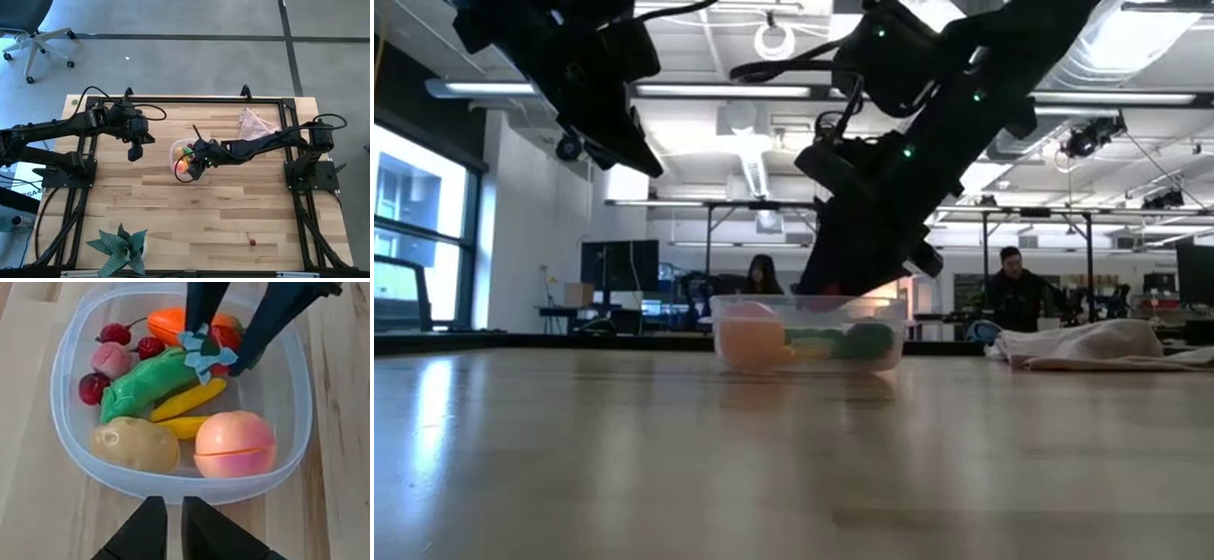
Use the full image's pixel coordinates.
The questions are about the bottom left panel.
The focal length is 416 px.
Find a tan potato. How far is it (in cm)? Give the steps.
Location: (134, 442)
Edges: (94, 434), (180, 454)
Size in the image = √((180 − 94)² + (454 − 434)²) = 88 px
Physical size ≈ 6.1 cm
Distance = focal length × physical size ÷ size in the image = 416 × 6.1 ÷ 88 = 28.8 cm
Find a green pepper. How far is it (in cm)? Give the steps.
Location: (146, 385)
Edges: (101, 412), (183, 361)
Size in the image = √((183 − 101)² + (412 − 361)²) = 97 px
Physical size ≈ 7.0 cm
Distance = focal length × physical size ÷ size in the image = 416 × 7.0 ÷ 97 = 30.0 cm
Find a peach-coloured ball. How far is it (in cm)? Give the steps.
Location: (233, 442)
Edges: (195, 444), (274, 444)
Size in the image = 274 − 195 = 79 px
Physical size ≈ 5.3 cm
Distance = focal length × physical size ÷ size in the image = 416 × 5.3 ÷ 79 = 27.9 cm
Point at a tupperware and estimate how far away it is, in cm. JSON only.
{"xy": [283, 385], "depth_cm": 34.1}
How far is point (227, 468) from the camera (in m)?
0.274
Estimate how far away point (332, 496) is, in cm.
30.2
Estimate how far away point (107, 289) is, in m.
0.367
